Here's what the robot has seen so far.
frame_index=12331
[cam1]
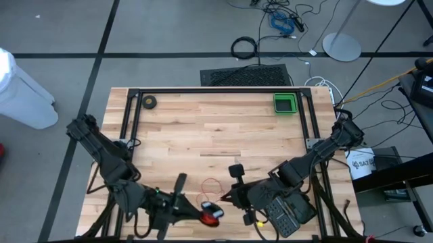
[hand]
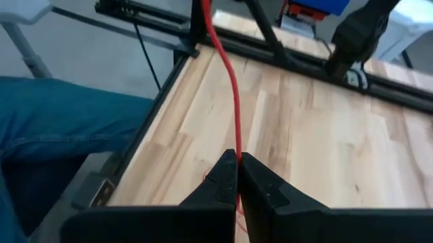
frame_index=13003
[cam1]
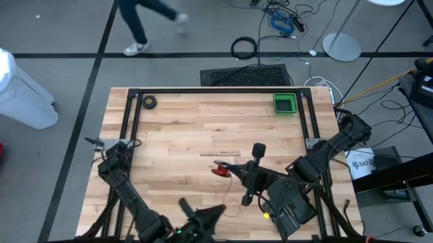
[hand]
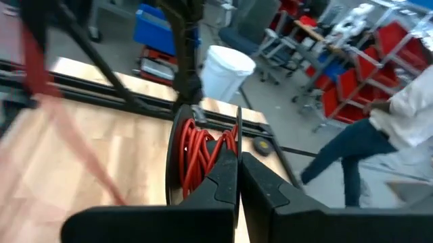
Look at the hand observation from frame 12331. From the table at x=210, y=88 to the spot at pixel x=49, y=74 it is 68 centimeters.
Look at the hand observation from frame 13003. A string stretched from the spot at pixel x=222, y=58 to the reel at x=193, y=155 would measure 171 centimeters.
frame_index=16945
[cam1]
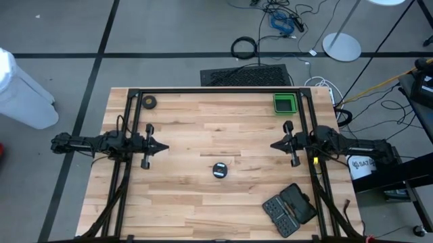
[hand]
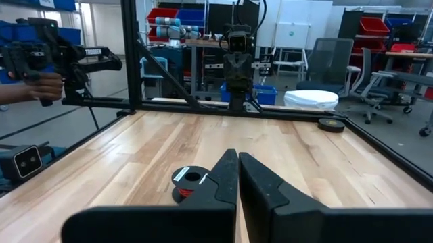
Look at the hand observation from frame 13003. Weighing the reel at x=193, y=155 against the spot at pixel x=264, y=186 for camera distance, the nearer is the spot at pixel x=264, y=186.
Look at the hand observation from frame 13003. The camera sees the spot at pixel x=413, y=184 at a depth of 292 centimeters.
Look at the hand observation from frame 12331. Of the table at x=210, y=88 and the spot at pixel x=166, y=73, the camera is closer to the table at x=210, y=88.
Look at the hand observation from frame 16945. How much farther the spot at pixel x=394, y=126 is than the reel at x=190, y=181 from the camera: 268 centimeters.
